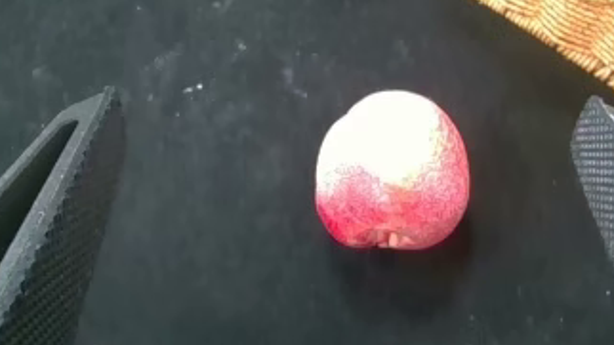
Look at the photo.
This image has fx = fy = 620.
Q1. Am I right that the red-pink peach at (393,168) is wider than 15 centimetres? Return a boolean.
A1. False

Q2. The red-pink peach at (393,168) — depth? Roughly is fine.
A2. 10 inches.

